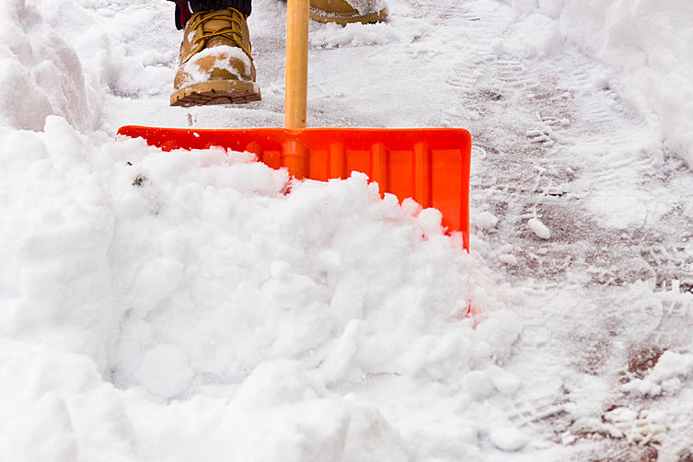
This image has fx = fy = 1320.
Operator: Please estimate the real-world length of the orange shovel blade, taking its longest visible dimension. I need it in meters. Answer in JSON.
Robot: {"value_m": 0.43}
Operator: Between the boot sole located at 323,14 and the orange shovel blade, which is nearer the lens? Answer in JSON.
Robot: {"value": "orange shovel blade"}
